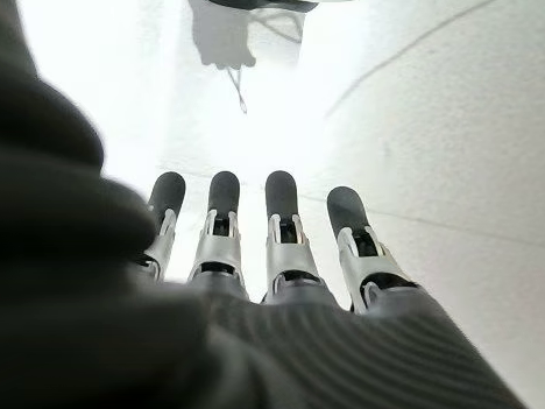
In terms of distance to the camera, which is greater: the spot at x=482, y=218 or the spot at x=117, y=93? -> The spot at x=482, y=218 sits farther back.
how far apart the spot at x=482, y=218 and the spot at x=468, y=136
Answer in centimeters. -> 13.8 cm or so.
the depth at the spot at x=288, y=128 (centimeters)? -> Roughly 54.4 cm.
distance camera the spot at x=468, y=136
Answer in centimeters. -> About 56.5 cm from the camera.
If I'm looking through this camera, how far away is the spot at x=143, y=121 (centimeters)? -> It's 52.5 cm away.
